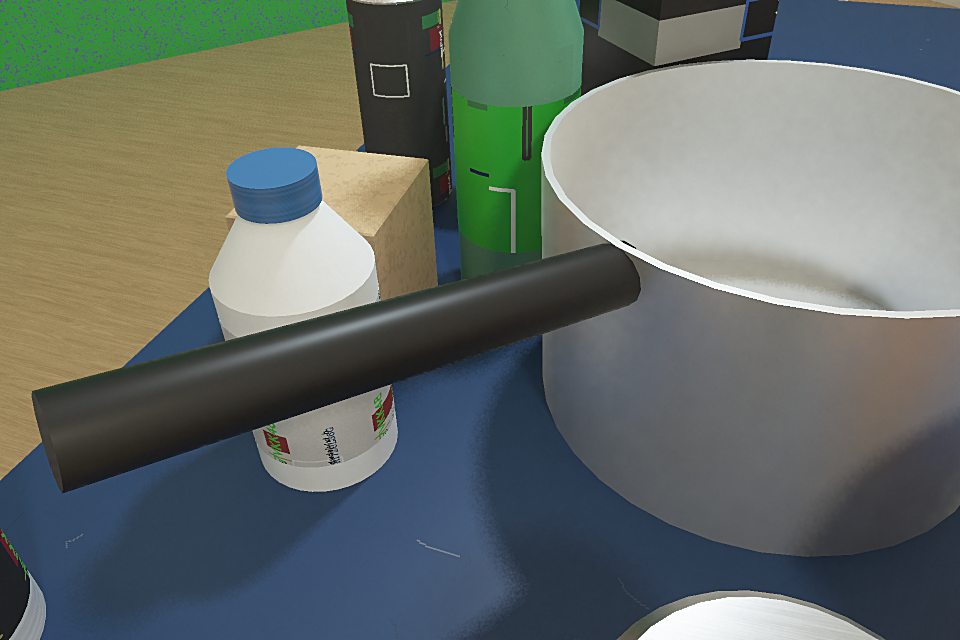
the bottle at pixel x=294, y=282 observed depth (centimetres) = 26.2
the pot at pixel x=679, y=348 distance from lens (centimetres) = 25.0
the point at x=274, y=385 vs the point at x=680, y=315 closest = point at x=274, y=385
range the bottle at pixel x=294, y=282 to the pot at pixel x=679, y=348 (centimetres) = 12.9
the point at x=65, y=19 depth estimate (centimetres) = 254.6
